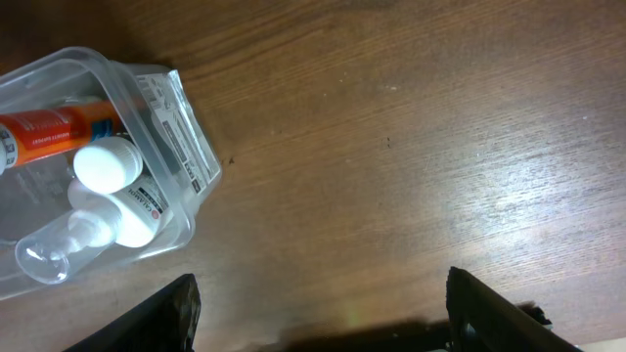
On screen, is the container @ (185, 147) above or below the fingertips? The container @ (185, 147) appears above the fingertips in the photo.
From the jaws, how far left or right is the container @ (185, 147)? My estimate is 9.3 centimetres to the left.
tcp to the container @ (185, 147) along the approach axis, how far The container @ (185, 147) is 14.9 centimetres ahead.
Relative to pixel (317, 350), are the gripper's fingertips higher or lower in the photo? The gripper's fingertips are higher in the photo.
